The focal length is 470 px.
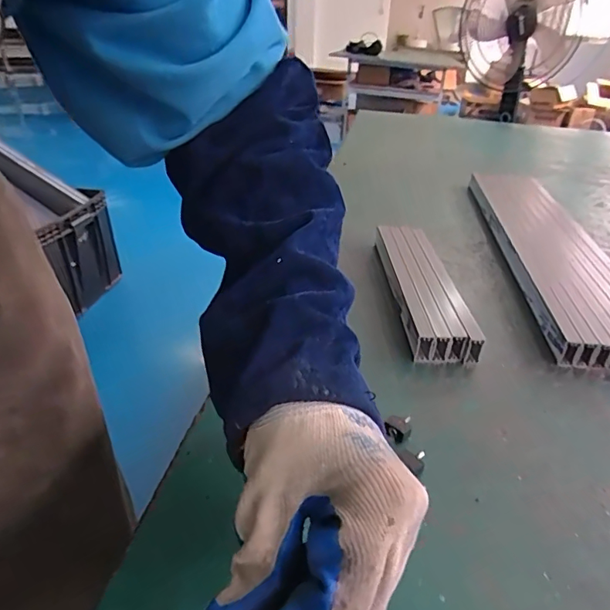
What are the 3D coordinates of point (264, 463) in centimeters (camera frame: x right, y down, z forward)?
(-1.6, 6.4, 18.7)

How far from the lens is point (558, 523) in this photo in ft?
0.939

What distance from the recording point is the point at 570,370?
0.432 meters

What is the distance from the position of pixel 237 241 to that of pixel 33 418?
27.4cm

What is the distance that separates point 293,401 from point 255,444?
2.5 centimetres

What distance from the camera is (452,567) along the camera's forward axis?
25.6cm

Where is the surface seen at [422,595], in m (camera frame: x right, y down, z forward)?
(0.065, 0.161, 0.244)

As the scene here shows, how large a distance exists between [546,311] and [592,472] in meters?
0.202

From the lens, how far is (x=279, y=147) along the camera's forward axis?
0.970 ft

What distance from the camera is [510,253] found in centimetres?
62.9

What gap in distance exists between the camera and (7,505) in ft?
1.422

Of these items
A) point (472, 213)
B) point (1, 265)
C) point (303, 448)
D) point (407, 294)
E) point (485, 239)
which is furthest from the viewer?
point (472, 213)

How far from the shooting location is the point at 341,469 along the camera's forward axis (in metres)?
0.169

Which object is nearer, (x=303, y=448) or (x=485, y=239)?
(x=303, y=448)

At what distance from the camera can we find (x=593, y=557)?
0.265 m

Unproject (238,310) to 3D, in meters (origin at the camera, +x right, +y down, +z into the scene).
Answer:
(-0.032, 0.003, 0.237)

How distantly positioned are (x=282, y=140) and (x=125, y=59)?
0.090 metres

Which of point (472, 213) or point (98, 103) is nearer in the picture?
point (98, 103)

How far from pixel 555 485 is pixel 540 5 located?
189.9cm

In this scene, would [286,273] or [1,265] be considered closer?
[286,273]

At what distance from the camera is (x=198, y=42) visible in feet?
0.860

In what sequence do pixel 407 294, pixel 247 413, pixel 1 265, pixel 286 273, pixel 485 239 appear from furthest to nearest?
pixel 485 239, pixel 407 294, pixel 1 265, pixel 286 273, pixel 247 413

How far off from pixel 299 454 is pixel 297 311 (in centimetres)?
6.8
